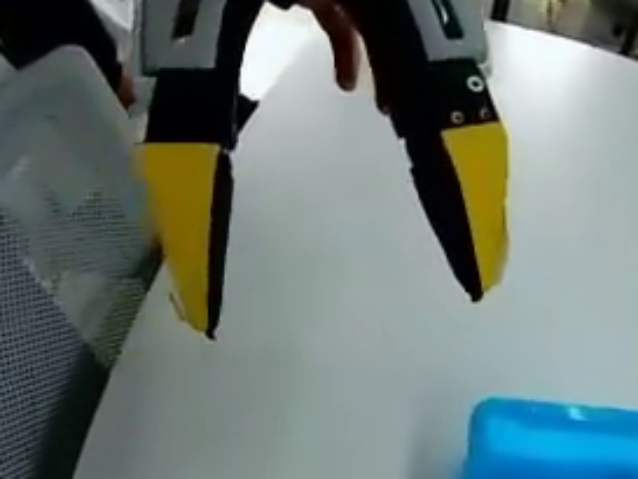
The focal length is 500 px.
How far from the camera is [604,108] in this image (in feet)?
1.66

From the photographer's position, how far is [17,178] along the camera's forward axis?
26.7 centimetres

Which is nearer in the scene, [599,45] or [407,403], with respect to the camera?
[407,403]

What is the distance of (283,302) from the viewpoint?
30.8 centimetres

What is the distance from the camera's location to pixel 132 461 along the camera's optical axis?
23.7 cm

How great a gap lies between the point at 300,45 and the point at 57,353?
45.8 cm

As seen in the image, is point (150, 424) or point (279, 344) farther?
point (279, 344)

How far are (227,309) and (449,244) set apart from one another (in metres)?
0.20

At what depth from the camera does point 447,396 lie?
0.845 feet

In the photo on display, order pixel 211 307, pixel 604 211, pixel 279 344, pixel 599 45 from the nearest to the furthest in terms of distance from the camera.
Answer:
pixel 211 307 → pixel 279 344 → pixel 604 211 → pixel 599 45

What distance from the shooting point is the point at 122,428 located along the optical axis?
0.25 metres

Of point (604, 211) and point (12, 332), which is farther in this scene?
point (604, 211)

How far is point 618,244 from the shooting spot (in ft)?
1.12

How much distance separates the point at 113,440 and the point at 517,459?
22.2 cm

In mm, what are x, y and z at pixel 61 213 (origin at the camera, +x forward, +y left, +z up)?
(294, 168, 24)

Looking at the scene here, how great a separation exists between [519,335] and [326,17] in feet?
0.71

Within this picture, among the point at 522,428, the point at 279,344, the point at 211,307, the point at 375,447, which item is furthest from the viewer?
the point at 279,344

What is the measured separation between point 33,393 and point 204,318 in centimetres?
21.1

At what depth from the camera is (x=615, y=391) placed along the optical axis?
9.91 inches

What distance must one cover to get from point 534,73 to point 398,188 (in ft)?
1.02

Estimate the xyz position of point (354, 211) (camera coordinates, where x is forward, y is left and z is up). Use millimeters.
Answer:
(365, -25, 21)

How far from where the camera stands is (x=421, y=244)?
340mm

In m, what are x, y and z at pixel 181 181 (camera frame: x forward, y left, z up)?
(0.120, 0.034, 0.015)
